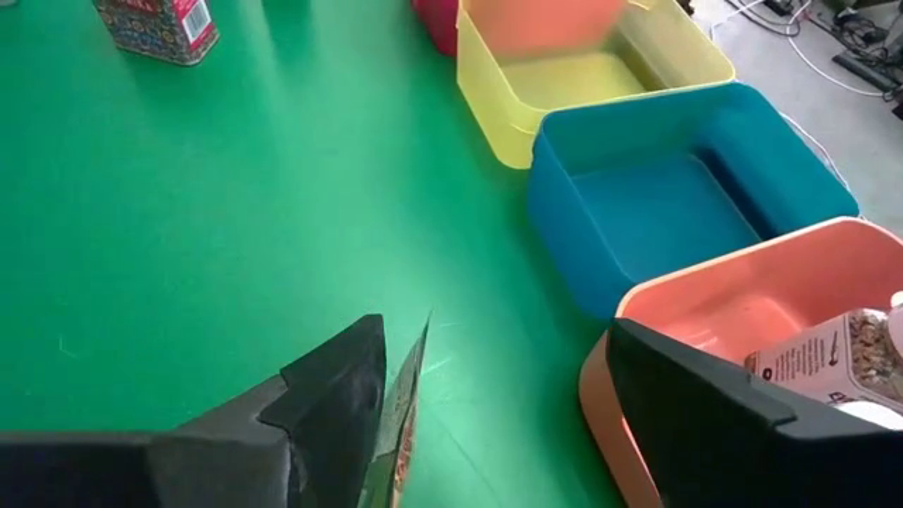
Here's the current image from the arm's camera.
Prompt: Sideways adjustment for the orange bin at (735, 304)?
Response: 18 cm right.

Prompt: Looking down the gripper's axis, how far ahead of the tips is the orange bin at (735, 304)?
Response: Estimated 18 cm.

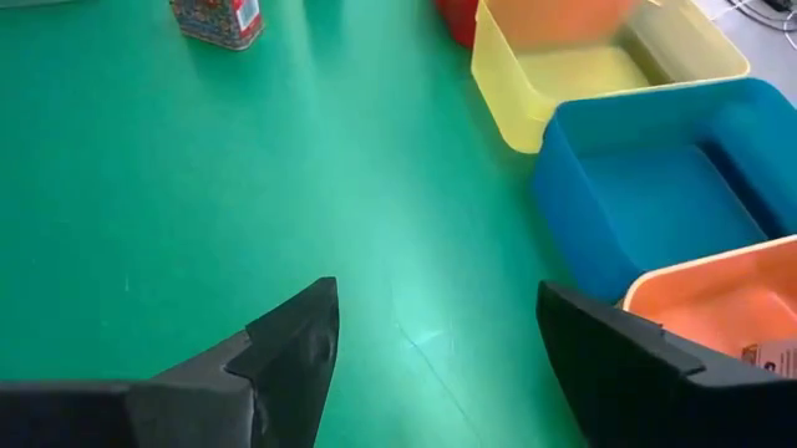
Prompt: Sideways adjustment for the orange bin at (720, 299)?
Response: 21 cm right.

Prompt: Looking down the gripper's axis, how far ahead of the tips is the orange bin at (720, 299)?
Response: Estimated 14 cm.

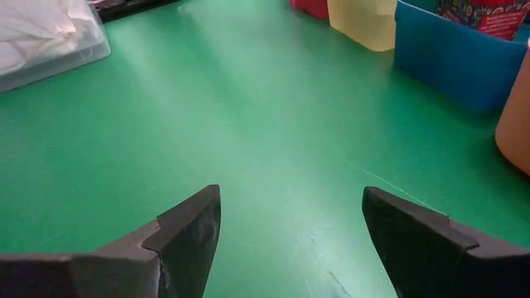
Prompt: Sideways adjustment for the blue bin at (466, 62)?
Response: 15 cm right.

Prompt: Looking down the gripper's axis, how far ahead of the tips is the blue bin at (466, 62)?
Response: Estimated 13 cm.

